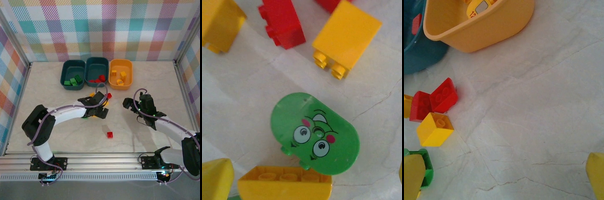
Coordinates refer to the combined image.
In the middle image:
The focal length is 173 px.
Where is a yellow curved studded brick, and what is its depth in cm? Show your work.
Location: (284, 189)
Edge pixels: (238, 186), (332, 186)
Size in pixels = 332 − 238 = 94 px
True size ≈ 6.3 cm
Depth = focal length × true size ÷ size in pixels = 173 × 6.3 ÷ 94 = 11.6 cm
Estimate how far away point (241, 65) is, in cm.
15.1
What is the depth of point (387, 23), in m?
0.143
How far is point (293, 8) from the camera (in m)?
0.117
